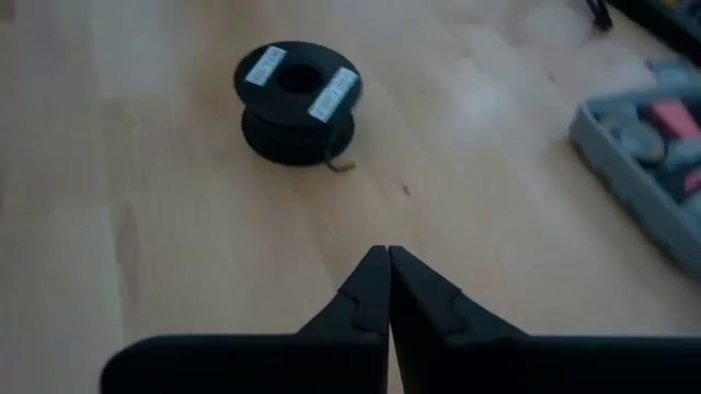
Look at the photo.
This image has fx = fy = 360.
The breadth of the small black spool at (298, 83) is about 6 cm.
